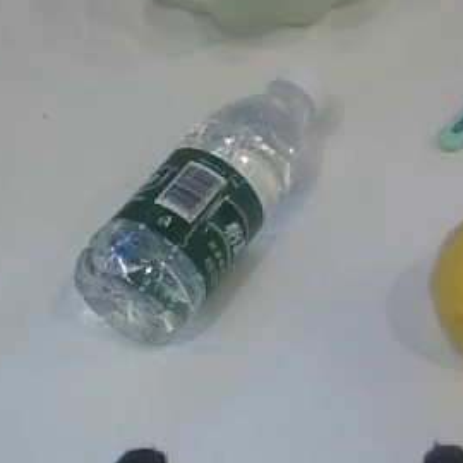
right or left: where does the white cap near (300,74) have to go to get to the bottle? Answer: Left
If the gripper fingers can only open to 10cm, is the bottle narrow enough to fit between them? Answer: Yep
When the white cap near (300,74) is moved to the bottle, is the motion up or down in the image? Answer: Down
